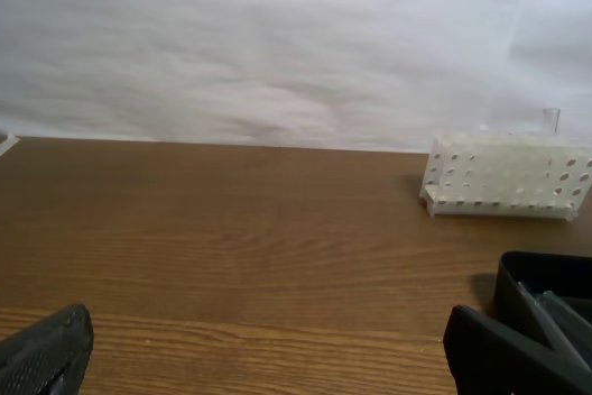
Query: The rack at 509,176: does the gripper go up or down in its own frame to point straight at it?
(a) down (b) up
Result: (a)
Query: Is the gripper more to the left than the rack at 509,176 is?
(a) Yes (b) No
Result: (a)
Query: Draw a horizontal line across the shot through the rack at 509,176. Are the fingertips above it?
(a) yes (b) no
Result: (b)
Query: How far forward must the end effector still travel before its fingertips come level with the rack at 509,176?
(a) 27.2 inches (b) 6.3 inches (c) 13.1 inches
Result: (c)
